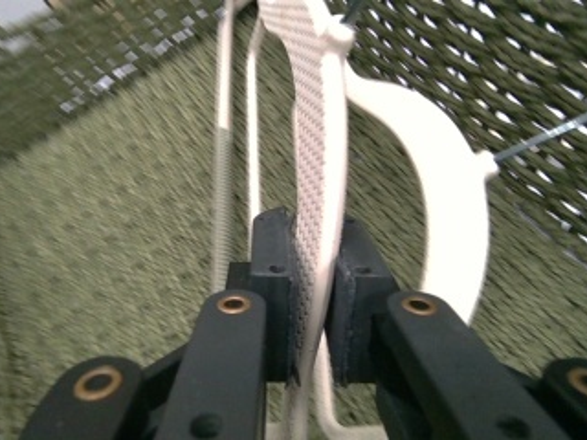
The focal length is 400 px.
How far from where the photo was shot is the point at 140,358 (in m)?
0.19

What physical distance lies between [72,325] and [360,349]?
18.3 centimetres

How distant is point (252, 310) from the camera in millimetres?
69

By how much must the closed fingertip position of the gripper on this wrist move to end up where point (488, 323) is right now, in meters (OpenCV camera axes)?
(0.085, 0.038, 0.067)

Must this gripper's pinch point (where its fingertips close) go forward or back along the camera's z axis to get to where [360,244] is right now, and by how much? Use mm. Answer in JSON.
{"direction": "back", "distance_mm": 24}

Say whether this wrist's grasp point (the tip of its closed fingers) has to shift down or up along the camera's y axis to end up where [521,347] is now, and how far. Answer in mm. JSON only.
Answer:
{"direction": "down", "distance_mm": 46}

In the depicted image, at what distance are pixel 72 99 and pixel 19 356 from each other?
0.17m

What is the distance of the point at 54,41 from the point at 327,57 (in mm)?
232

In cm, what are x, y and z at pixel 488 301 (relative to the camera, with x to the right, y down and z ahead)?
(8.7, 3.7, 18.5)

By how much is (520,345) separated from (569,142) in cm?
8.5

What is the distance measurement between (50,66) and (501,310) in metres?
0.29

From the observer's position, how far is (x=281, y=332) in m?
0.08

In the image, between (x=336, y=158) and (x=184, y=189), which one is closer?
(x=336, y=158)

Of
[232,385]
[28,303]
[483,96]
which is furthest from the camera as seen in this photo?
[28,303]

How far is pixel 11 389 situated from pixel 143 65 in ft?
0.72

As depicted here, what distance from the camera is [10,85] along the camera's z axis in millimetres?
236

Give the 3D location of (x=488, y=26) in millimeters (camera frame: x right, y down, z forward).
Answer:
(74, -74, 158)

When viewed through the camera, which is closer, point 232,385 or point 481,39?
point 232,385

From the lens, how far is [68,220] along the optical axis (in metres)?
0.23

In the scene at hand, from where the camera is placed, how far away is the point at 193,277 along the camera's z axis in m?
0.21

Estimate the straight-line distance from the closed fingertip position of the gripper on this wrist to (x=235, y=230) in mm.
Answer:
110

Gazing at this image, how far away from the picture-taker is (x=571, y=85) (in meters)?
0.15

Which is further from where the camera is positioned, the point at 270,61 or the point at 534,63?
the point at 270,61

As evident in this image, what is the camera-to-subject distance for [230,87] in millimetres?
263

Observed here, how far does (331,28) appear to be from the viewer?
7.9 centimetres

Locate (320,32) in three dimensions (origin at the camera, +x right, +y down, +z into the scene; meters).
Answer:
(0.005, -0.039, 0.082)

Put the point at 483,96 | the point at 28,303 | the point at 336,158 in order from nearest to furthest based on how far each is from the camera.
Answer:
the point at 336,158
the point at 483,96
the point at 28,303
